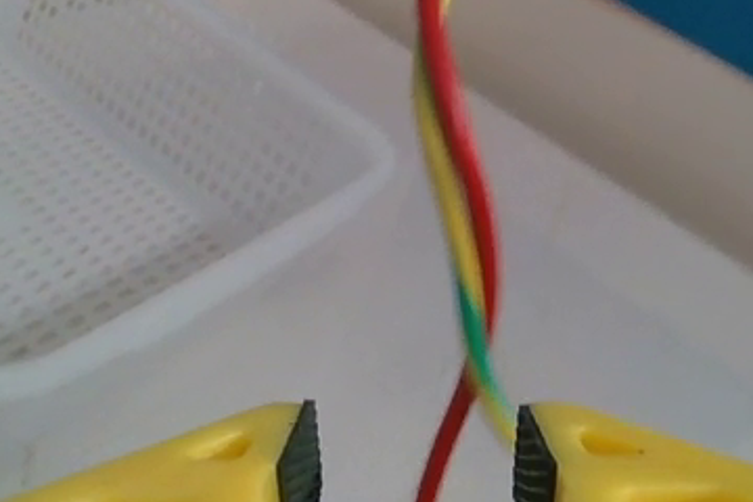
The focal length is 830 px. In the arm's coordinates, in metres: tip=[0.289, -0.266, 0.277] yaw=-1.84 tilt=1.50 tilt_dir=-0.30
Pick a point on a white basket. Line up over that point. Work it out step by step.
White basket: at (28, 157)
Going straight down, the gripper lands: below the picture
Error right in the picture ≈ -0.157 m
Error up in the picture ≈ 0.348 m
Picture right, in the arm's axes = (cos(yaw), sin(yaw)) = (cos(-1.84), sin(-1.84)) = (-0.266, -0.964)
Picture up, in the arm's axes = (-sin(yaw), cos(yaw)) = (0.964, -0.266)
Move = error right × picture right + error up × picture up = -0.157 × (-0.266, -0.964) + 0.348 × (0.964, -0.266) = (0.377, 0.059) m
Target = tip + move = (0.289, -0.266) + (0.377, 0.059) = (0.666, -0.207) m
Length of the move = √(0.377² + 0.059²) = 0.382 m
Lined up to begin with (within 0.02 m)? 0.382 ≥ 0.02, so no
